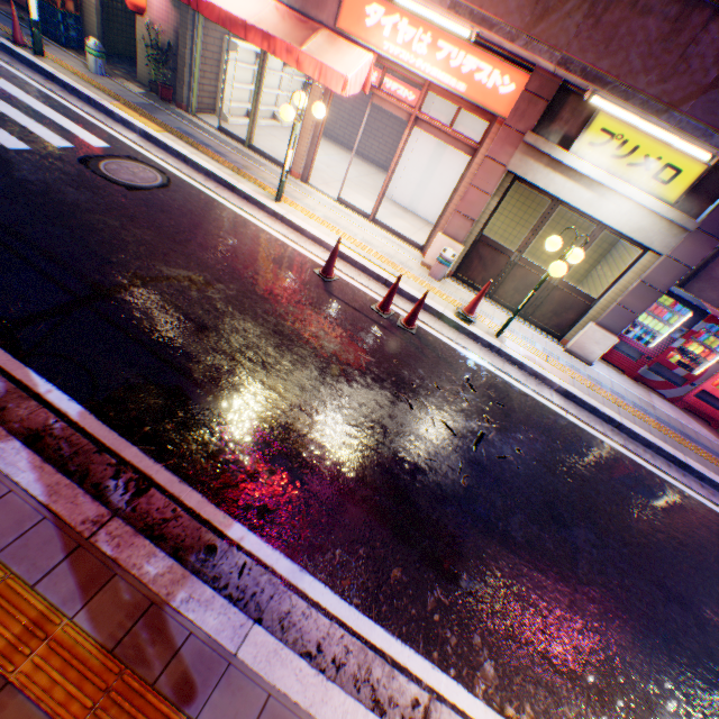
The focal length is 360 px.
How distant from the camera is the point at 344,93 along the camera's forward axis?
24.0 feet

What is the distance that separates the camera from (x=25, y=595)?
7.72 ft

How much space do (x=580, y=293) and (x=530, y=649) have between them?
7025 mm

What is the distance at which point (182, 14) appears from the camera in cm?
895

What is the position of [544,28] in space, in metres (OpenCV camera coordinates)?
(2.83, -5.07, 5.51)

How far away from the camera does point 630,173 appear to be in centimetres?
659

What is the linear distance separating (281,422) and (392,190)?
32.6 ft

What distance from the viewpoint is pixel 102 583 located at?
8.35ft

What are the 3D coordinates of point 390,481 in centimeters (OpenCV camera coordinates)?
(37, 147, 433)

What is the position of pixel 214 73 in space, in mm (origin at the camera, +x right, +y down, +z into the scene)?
(-4177, -8208, 10320)

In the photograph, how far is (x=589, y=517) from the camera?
17.0ft

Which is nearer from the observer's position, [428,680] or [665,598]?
[428,680]

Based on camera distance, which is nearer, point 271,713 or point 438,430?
point 271,713

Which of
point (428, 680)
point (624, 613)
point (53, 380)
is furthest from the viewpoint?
point (624, 613)

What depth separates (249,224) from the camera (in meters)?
7.56

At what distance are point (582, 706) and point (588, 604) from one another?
1.05 m

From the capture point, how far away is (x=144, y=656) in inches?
93.3

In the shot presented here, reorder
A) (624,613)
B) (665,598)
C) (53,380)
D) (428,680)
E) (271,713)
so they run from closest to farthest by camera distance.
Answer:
(271,713) → (428,680) → (53,380) → (624,613) → (665,598)

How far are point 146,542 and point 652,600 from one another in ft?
19.3

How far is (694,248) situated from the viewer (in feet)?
22.1

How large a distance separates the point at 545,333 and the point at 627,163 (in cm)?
368

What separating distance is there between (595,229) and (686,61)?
2772 millimetres

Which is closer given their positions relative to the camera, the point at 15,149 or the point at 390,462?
the point at 390,462
